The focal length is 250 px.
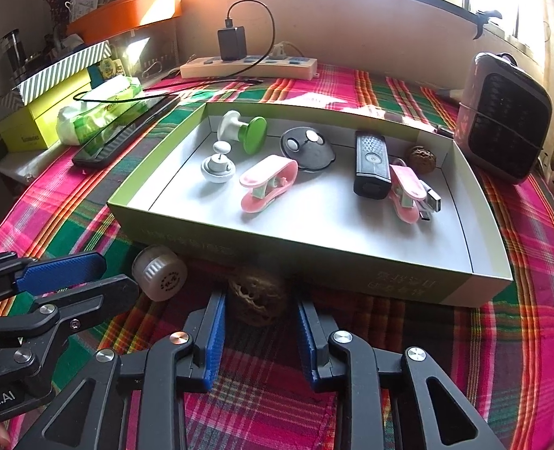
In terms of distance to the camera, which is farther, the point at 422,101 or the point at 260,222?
the point at 422,101

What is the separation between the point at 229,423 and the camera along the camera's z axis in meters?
0.087

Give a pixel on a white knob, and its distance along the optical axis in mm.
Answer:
(217, 166), 174 mm

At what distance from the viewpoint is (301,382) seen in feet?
0.332

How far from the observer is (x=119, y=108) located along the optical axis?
27.7 cm

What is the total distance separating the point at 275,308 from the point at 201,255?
5.5cm

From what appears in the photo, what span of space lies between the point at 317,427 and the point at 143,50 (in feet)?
2.104

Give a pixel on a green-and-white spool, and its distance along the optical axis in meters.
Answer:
(243, 132), 0.195 meters

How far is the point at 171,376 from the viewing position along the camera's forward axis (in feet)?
0.192

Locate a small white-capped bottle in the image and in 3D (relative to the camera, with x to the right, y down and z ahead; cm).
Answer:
(160, 274), at (-5.7, 2.4, 11.2)

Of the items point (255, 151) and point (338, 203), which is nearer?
point (338, 203)

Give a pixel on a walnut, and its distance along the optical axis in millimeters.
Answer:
[420,155], 180 millimeters

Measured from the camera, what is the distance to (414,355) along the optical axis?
0.066m

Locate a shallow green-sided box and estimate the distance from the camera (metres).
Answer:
[413,280], 0.107 metres

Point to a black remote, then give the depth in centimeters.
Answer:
[371,164], 16.7 centimeters

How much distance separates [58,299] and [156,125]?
0.849ft

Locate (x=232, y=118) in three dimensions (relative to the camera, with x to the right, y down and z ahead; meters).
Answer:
(-0.037, -0.093, 0.201)

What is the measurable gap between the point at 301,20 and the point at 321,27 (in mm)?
43

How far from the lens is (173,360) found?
65mm

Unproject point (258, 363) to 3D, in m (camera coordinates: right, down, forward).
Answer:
(-0.008, 0.067, 0.107)

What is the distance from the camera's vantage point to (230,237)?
0.379 feet

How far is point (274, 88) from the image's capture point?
1.051 ft
